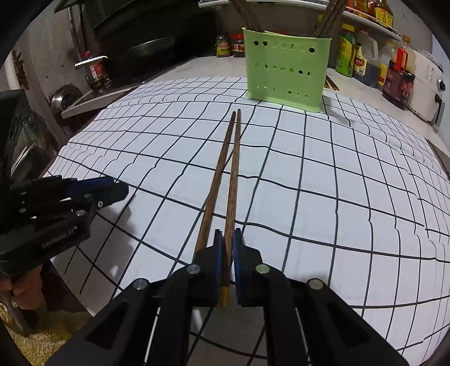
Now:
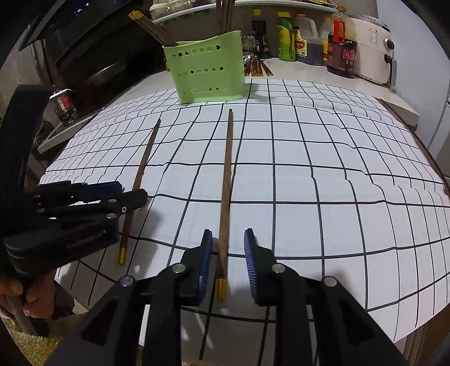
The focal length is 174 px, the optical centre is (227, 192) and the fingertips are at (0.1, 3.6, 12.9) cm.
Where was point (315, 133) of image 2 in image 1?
[393, 177]
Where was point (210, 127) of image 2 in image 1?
[295, 140]
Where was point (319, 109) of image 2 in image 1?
[392, 147]
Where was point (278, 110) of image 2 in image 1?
[360, 139]
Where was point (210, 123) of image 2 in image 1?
[295, 135]
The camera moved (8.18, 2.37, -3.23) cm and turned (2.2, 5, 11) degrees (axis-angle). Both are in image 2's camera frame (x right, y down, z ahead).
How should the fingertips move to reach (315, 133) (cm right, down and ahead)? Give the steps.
Same point in image 1: (393, 177)
Lens distortion: too large to triangulate
Depth by eye ≈ 20.1 cm
Right of the camera ≈ 11.9 cm
Down from the camera ≈ -7.8 cm
From the fingertips = (right, down, depth) − fingertips = (11.9, -7.8, 20.1) − (0.1, 3.6, 12.9) = (11.8, -11.4, 7.2) cm
Between the fingers? no
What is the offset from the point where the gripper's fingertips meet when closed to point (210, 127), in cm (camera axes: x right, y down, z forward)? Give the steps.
Same point in image 1: (295, 140)
Lens distortion: too large to triangulate
Depth by eye ≈ 23.9 cm
Right of the camera ≈ -2.5 cm
Down from the camera ≈ -9.4 cm
From the fingertips = (right, down, depth) − fingertips = (-2.5, -9.4, 23.9) − (0.1, 3.6, 12.9) = (-2.6, -13.0, 11.0) cm
Between the fingers? no
